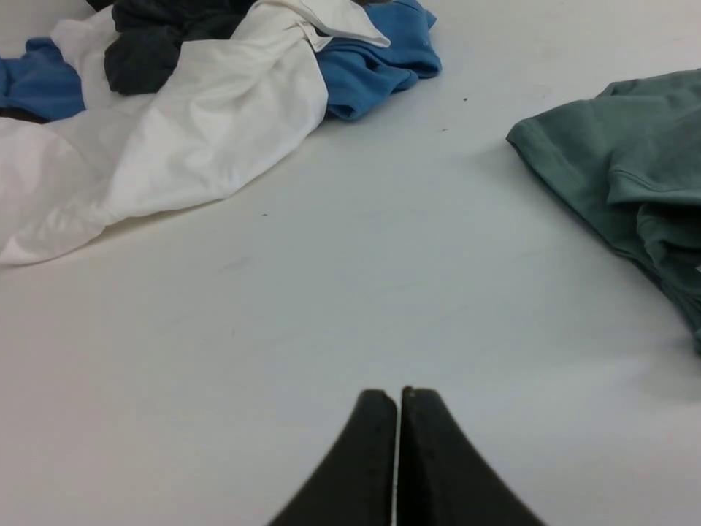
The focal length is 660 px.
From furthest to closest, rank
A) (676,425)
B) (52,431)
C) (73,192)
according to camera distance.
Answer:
1. (73,192)
2. (52,431)
3. (676,425)

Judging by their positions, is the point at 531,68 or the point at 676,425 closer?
the point at 676,425

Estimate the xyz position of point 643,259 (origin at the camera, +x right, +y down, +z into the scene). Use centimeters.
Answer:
(13.9, -0.2, 30.8)

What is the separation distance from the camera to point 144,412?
1.002 feet

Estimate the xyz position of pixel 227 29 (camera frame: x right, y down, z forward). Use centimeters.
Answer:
(-9.4, -18.0, 51.8)

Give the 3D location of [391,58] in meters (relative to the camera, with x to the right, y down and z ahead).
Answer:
(0.033, -0.165, 0.536)

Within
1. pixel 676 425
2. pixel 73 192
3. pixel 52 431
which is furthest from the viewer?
pixel 73 192

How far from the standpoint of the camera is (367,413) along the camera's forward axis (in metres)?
0.103

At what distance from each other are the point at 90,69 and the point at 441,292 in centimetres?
39.0

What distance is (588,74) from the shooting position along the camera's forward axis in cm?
49.0

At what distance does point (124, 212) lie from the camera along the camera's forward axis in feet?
1.357

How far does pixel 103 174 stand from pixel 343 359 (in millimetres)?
255

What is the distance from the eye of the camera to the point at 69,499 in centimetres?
27.6

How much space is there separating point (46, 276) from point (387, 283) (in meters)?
0.210

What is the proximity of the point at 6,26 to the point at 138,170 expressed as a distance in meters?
0.536

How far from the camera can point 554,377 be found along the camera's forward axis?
276mm

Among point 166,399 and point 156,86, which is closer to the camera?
point 166,399

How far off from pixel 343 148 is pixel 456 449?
391mm

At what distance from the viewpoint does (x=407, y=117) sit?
487 millimetres

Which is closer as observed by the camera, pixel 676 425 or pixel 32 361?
pixel 676 425

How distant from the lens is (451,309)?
1.051 feet

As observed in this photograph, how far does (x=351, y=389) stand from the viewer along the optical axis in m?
0.293

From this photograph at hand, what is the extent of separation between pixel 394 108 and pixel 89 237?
0.234 meters
